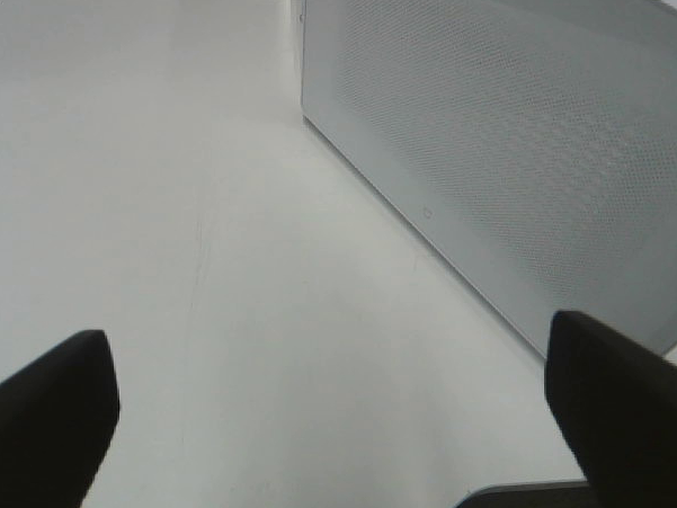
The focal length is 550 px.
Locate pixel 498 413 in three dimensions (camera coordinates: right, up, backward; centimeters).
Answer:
(10.7, -10.7, -38.3)

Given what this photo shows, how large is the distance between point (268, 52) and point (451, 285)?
341 mm

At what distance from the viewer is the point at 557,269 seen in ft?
1.135

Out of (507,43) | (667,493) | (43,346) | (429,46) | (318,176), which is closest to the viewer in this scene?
(667,493)

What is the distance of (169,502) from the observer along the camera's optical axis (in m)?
0.337

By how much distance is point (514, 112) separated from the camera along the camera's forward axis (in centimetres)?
31.8

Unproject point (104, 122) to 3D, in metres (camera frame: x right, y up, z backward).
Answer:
(-0.222, 0.125, -0.522)

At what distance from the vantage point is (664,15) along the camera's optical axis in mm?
229

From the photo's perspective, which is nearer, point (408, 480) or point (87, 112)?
point (408, 480)

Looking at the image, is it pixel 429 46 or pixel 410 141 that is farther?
pixel 410 141

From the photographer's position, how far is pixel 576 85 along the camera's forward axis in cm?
27.7

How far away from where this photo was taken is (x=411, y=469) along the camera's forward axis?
358mm

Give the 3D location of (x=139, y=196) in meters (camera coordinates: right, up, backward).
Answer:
(-0.170, 0.049, -0.471)

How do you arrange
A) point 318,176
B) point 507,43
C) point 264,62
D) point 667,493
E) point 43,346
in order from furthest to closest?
point 264,62, point 318,176, point 43,346, point 507,43, point 667,493

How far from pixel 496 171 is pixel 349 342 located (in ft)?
0.518

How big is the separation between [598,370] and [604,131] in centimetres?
21.0

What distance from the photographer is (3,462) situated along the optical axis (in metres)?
0.084

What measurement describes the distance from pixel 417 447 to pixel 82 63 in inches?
19.49

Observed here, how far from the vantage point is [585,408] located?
0.109 metres

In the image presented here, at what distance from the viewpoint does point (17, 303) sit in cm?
40.5

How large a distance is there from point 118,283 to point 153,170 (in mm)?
118

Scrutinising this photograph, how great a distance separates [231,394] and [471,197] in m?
0.210

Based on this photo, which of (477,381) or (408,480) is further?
(477,381)
